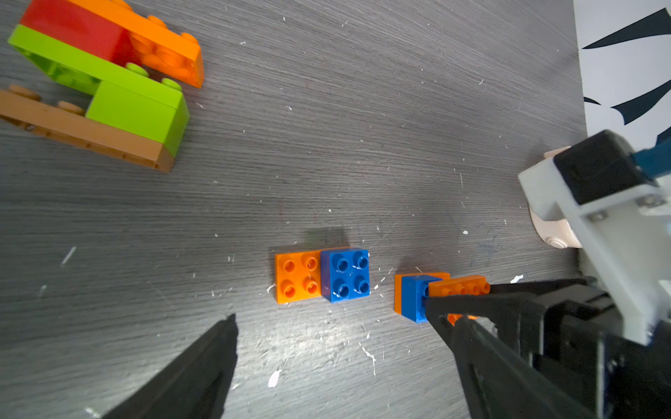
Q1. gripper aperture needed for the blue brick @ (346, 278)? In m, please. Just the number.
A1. 0.035

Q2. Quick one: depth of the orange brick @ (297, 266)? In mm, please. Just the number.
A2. 168

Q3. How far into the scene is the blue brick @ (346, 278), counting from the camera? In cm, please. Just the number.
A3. 16.4

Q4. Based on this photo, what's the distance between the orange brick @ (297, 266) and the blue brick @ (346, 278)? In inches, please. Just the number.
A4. 1.4

